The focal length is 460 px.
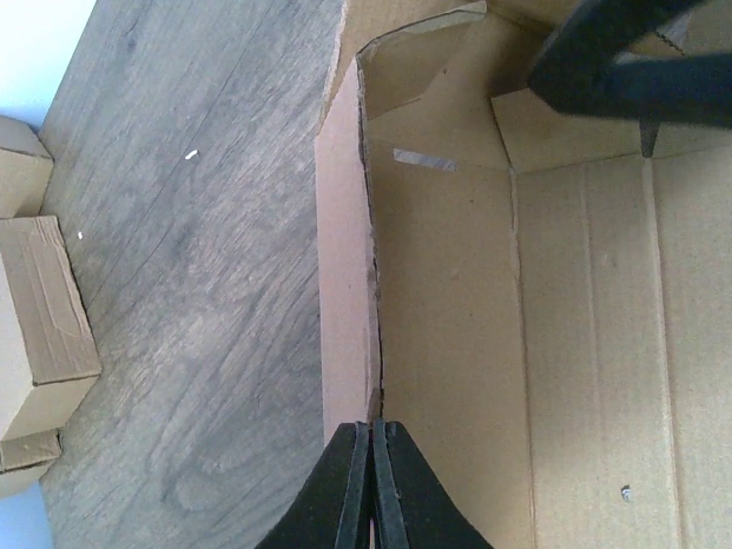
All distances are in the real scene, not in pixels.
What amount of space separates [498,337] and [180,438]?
0.257 meters

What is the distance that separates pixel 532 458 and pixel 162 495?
288 millimetres

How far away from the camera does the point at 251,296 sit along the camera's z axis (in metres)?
0.289

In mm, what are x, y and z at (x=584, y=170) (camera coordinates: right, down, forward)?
(81, -39, 170)

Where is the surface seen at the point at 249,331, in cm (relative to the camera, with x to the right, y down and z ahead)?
(-7.3, 3.6, 28.9)

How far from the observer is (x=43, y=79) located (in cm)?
49.2

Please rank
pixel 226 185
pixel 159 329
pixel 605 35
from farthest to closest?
pixel 159 329 → pixel 226 185 → pixel 605 35

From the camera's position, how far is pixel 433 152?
0.167 metres

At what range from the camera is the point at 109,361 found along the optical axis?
39.3 centimetres

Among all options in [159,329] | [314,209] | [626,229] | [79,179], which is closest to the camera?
[626,229]

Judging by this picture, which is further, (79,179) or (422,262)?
(79,179)

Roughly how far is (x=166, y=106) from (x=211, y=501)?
0.290 m

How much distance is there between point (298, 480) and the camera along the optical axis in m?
0.260

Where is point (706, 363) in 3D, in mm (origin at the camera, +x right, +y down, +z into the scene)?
(110, 29, 146)

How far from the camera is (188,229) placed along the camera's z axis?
332 millimetres

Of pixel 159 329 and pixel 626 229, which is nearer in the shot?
pixel 626 229

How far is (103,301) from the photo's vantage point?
404mm

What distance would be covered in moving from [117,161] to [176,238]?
4.68 inches

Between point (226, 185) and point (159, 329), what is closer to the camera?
point (226, 185)

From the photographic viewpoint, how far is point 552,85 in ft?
0.325

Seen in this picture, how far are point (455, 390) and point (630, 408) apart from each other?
0.060 metres

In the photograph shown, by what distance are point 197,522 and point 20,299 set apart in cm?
24.9

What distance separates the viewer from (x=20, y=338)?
0.377 m
